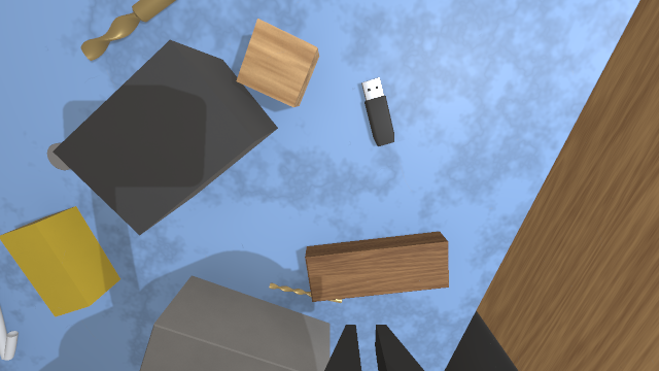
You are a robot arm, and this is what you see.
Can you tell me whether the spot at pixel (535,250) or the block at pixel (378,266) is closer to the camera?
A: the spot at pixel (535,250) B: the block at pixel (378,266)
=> B: the block at pixel (378,266)
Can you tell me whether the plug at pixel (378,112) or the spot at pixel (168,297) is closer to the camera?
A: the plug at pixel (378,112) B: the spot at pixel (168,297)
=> A: the plug at pixel (378,112)
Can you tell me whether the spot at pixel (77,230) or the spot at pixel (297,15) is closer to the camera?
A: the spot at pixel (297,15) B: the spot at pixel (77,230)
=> A: the spot at pixel (297,15)
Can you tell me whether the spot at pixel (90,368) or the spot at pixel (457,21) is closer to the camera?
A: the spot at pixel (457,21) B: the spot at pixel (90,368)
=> A: the spot at pixel (457,21)
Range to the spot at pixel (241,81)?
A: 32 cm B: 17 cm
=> B: 17 cm
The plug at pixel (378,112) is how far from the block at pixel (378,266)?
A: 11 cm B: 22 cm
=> A: 11 cm
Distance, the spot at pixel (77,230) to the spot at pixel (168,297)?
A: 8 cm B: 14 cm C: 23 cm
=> A: 8 cm
